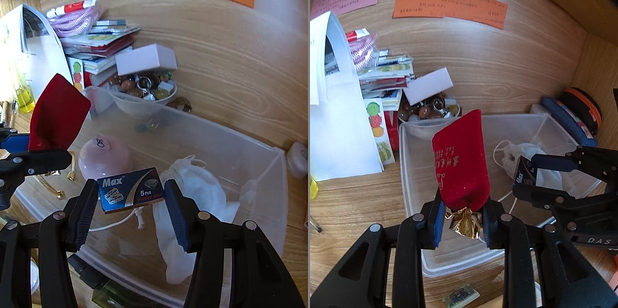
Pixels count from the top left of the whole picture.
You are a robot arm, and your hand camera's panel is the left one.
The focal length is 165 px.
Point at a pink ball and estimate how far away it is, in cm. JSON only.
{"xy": [105, 158], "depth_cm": 16.5}
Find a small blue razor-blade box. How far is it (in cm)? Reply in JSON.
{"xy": [131, 190], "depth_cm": 11.6}
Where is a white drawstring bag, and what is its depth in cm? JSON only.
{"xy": [189, 187], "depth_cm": 12.6}
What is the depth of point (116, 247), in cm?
14.0
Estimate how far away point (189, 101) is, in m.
0.279
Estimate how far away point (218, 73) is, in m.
0.219
